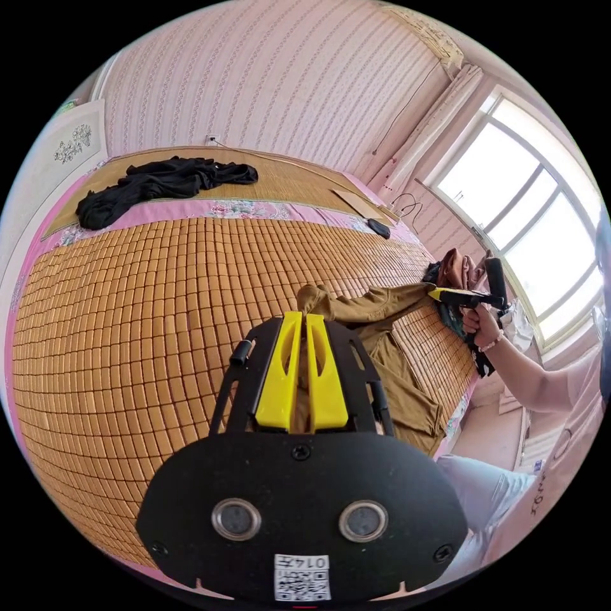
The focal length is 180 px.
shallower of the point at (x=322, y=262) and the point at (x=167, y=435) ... point at (x=167, y=435)
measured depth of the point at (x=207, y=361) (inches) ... 11.1
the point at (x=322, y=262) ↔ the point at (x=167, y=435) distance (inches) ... 22.5
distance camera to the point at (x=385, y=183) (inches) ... 62.7
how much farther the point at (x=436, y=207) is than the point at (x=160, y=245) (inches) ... 41.3
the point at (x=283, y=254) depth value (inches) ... 20.0
